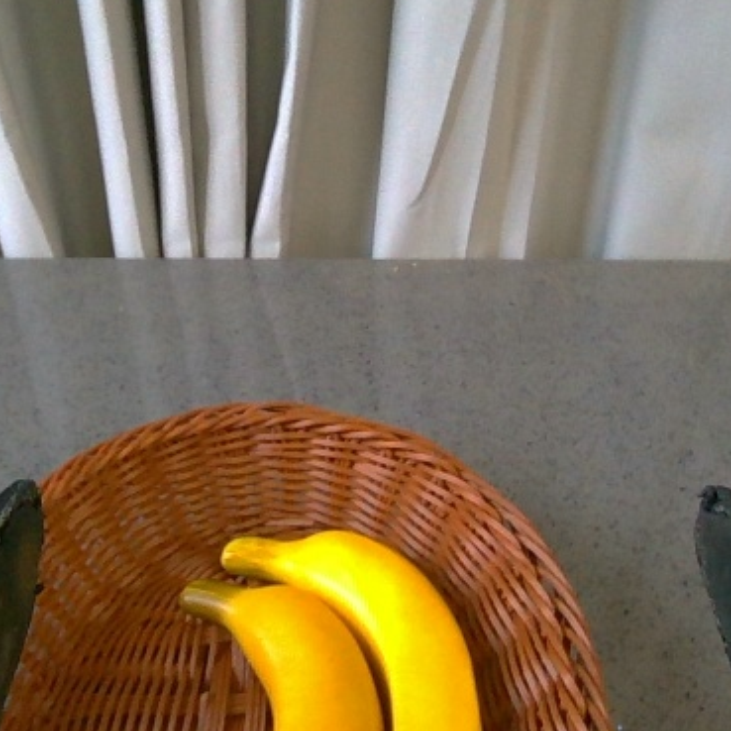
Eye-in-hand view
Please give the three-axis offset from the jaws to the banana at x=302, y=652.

1.0 centimeters to the left, 17.6 centimeters down, 11.4 centimeters forward

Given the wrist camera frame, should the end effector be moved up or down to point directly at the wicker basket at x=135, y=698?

down

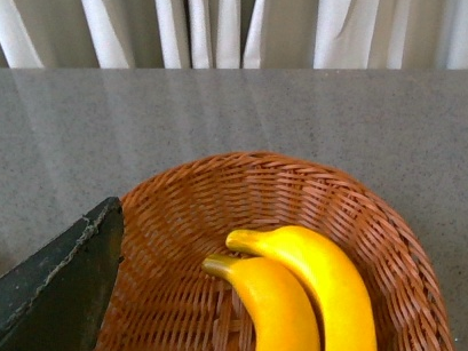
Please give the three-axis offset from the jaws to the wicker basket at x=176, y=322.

7.6 centimeters to the left, 21.3 centimeters down, 12.0 centimeters forward

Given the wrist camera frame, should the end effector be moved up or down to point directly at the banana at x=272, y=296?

down

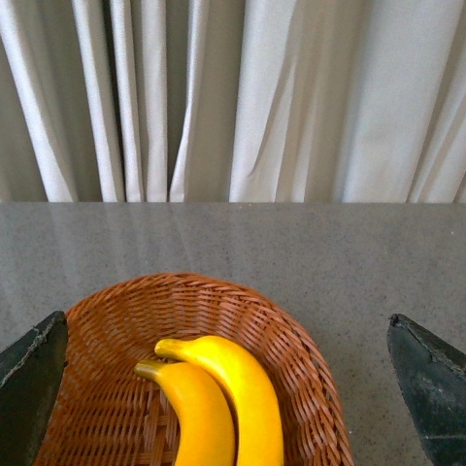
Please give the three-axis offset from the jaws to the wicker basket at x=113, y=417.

7.6 centimeters to the left, 21.3 centimeters down, 12.0 centimeters forward

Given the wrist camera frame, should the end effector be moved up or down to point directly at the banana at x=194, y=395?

down

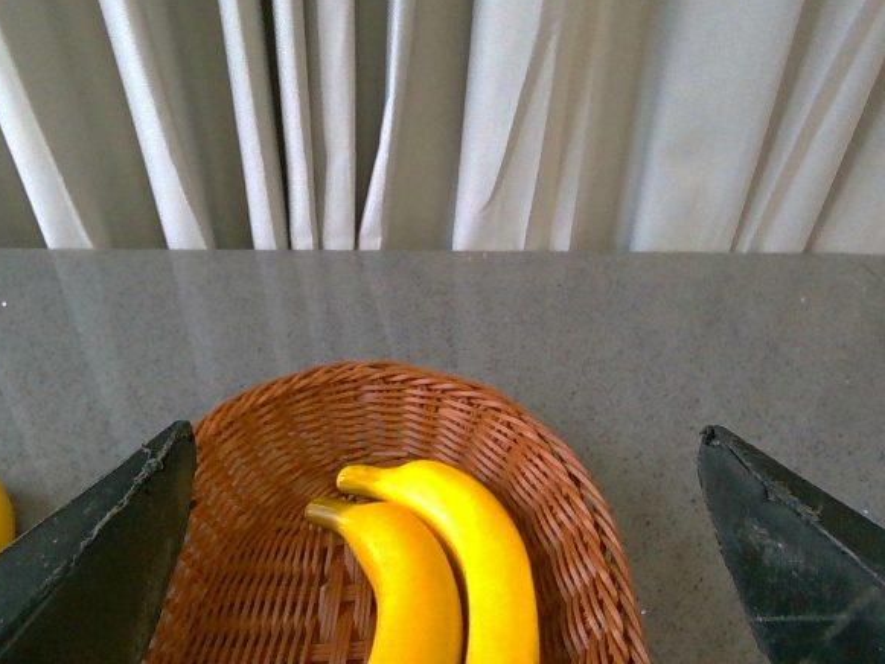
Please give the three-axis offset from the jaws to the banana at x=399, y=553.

0.7 centimeters to the left, 17.6 centimeters down, 11.4 centimeters forward

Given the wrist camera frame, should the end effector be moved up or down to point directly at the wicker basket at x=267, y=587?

down

